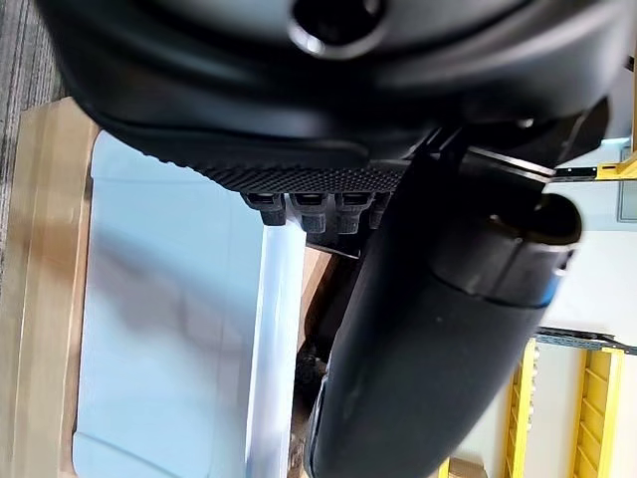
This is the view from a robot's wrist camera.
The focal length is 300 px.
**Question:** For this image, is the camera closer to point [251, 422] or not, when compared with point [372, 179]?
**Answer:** no

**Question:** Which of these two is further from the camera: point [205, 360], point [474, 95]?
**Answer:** point [205, 360]

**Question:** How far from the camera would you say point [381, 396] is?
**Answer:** 3.0 inches

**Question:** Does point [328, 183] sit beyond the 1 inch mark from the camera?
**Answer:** yes

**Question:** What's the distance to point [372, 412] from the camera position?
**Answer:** 3.1 inches

